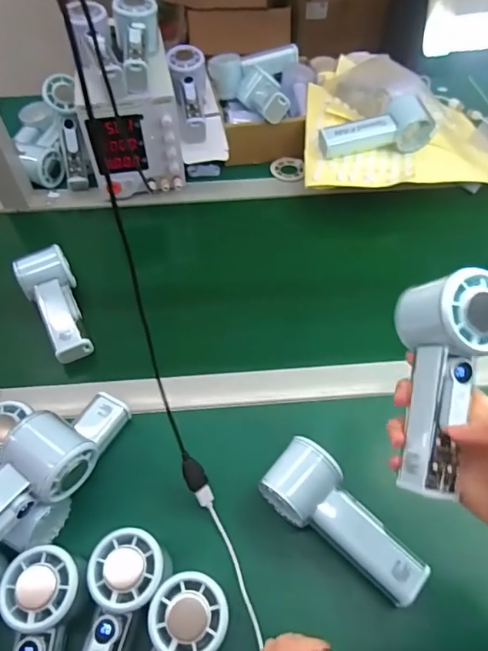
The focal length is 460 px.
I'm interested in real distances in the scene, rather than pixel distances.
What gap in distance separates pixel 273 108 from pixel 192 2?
88.83 inches

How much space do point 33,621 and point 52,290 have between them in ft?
1.143

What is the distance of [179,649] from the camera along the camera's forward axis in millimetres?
329

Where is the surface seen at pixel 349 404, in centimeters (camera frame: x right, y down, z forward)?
(10.9, 8.2, 48.3)

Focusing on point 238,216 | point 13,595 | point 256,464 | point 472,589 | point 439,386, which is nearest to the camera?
point 439,386

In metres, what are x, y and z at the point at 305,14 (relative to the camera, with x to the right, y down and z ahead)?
(0.308, -1.568, 2.336)

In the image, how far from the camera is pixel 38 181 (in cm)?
70.0

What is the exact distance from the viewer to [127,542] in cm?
36.8

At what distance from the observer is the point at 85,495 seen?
0.447 meters

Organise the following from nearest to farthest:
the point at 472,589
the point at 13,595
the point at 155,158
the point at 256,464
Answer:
the point at 13,595
the point at 472,589
the point at 256,464
the point at 155,158

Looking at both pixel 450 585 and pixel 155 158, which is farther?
pixel 155 158

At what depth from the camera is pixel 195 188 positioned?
0.713 meters

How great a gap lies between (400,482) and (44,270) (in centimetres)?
45.2

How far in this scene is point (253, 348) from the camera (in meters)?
0.935

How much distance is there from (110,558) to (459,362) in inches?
11.66

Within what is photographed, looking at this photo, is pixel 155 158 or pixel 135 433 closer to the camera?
pixel 135 433

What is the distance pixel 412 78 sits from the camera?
2.331 ft

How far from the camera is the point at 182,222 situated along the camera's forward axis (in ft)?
2.595

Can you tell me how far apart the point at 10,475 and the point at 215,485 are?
0.180 meters

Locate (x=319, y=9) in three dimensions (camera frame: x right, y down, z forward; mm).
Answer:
(379, -1598, 2346)

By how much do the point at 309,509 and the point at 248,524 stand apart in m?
0.076

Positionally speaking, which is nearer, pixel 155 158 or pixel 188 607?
pixel 188 607

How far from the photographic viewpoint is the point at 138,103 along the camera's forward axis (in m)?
0.593
